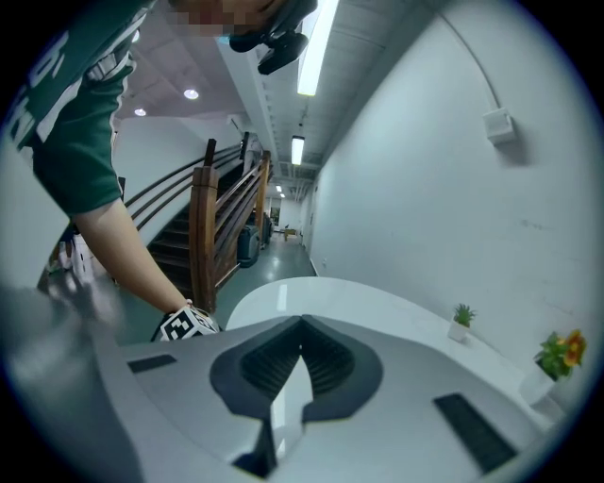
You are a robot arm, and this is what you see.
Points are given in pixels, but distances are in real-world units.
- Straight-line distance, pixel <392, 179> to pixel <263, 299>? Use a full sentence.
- The direct distance between pixel <392, 179> and pixel <263, 299> works out to 0.880 metres.
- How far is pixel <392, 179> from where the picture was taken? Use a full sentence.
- The camera is separated from pixel <392, 179> by 0.703 metres.
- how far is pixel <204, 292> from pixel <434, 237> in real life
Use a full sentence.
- The distance from pixel <434, 237> to pixel <204, 292> is 1.645 metres.
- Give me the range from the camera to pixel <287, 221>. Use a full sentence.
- Pixel <287, 221> lies at roughly 4.668 metres from the camera.
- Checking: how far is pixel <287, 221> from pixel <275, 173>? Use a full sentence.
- The actual distance between pixel <287, 221> and pixel <275, 173> is close to 1.579 metres.
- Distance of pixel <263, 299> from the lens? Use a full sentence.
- Pixel <263, 299> sits 0.367 metres from the camera.
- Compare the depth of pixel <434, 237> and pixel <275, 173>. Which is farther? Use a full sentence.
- Given pixel <434, 237> and pixel <275, 173>, the farther one from the lens is pixel <275, 173>.
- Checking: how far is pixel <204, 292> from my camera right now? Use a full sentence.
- From where the picture was taken, pixel <204, 292> is about 1.115 metres away.
